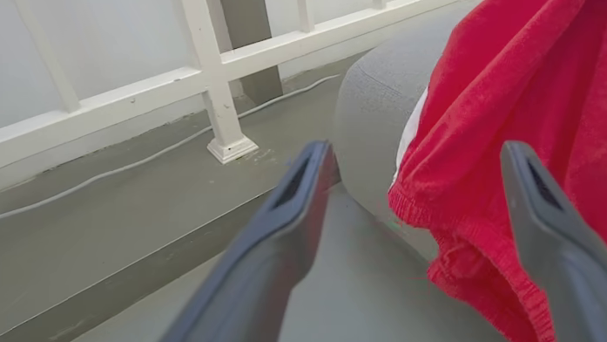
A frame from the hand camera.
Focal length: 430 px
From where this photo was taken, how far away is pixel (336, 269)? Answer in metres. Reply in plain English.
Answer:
Pixel (336, 269) lies at roughly 0.717 m from the camera.
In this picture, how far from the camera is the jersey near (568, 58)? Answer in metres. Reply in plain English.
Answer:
The distance between the camera and the jersey near (568, 58) comes out to 0.178 m.
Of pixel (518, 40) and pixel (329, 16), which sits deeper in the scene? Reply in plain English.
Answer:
From the camera's viewpoint, the farther of pixel (518, 40) and pixel (329, 16) is pixel (329, 16).
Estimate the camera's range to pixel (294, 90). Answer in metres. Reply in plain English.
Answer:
Relative to the camera, pixel (294, 90) sits at a depth of 1.049 m.
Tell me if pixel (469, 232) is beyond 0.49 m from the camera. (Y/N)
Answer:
N
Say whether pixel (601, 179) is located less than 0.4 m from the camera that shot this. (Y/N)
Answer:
Y
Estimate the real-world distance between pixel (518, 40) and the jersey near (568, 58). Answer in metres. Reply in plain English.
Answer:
The vector from pixel (518, 40) to the jersey near (568, 58) has a length of 0.029 m.
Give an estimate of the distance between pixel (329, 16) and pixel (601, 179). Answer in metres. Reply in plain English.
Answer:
The Euclidean distance from pixel (329, 16) to pixel (601, 179) measures 1.054 m.
